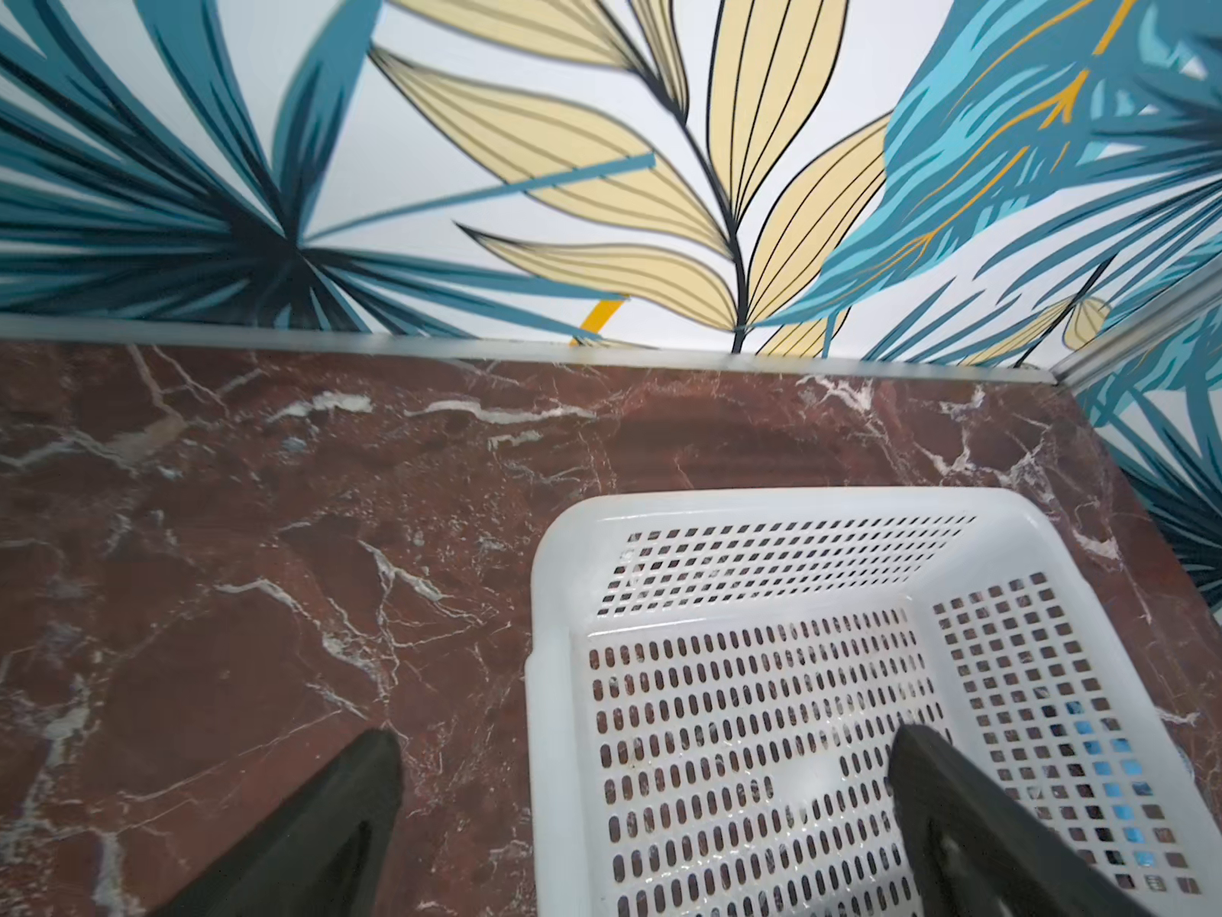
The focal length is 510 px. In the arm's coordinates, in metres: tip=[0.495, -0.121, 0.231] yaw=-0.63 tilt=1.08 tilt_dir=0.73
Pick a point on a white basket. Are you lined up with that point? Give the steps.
White basket: pixel (754, 625)
Spot straight below the gripper: (533, 777)
Error right in the image ~ 0.159 m
Error up in the image ~ 0.090 m
Image right, in the arm's axes = (cos(yaw), sin(yaw)) = (cos(-0.63), sin(-0.63)) = (0.808, -0.589)
Image up, in the arm's axes = (-sin(yaw), cos(yaw)) = (0.589, 0.808)
Move = error right * image right + error up * image up = 0.159 * (0.808, -0.589) + 0.090 * (0.589, 0.808) = (0.181, -0.021) m
New position = tip + move = (0.495, -0.121) + (0.181, -0.021) = (0.676, -0.142) m
Distance to move = sqrt(0.181**2 + (-0.021)**2) = 0.182 m
Lined up (within 0.02 m)? 0.182 >= 0.02, so no
